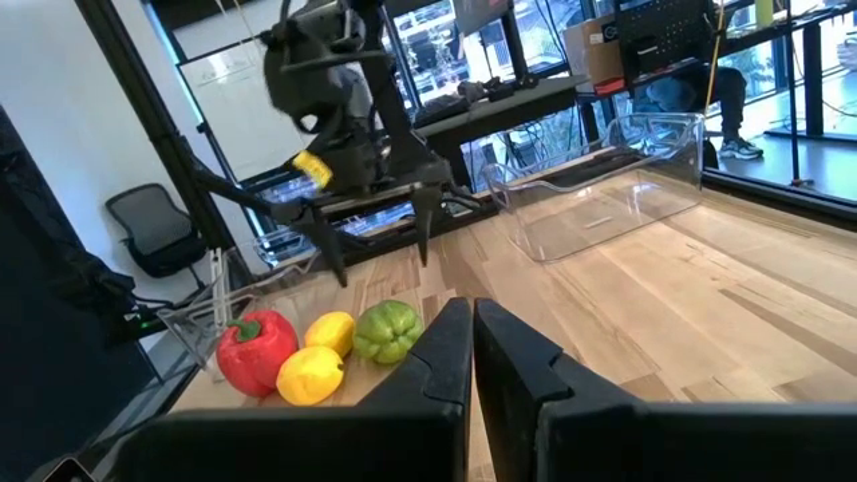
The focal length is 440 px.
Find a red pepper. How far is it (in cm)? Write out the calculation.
Position in the image: (257, 346)
Edge pixels: (235, 387), (276, 312)
Size in pixels = sqrt((276 - 235)**2 + (387 - 312)**2) = 85 px
Real size ~ 8.4 cm
Distance = focal length * real size / size in pixels = 440 * 8.4 / 85 = 43.5 cm
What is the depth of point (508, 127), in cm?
110.7
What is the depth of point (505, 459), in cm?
7.8
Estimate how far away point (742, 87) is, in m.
2.748
